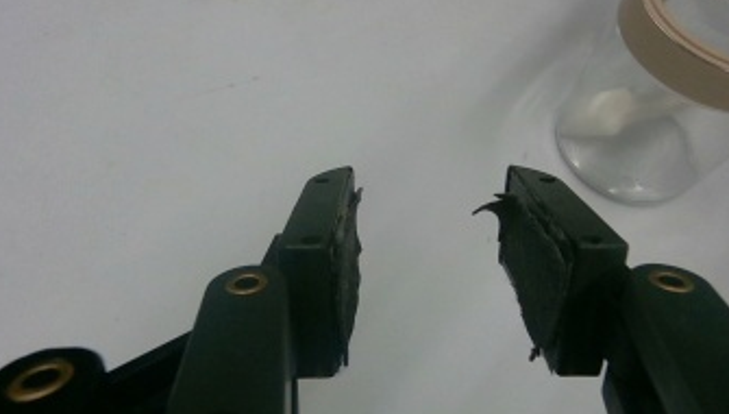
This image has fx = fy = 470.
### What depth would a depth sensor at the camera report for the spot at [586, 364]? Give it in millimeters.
Around 80 mm

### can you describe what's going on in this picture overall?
a dark two-fingered gripper is held open over a plain white surface, and its inner pads look worn and ragged. in the top right there's a clear container with a tan rim, partly cut off by the edge of the photo. nothing is being held between the fingers.

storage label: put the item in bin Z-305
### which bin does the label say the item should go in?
it should go in bin Z-305.

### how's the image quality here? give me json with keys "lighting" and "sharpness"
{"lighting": "dim and fairly even", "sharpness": "a bit soft and grainy"}

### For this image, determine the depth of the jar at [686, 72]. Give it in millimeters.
Around 160 mm

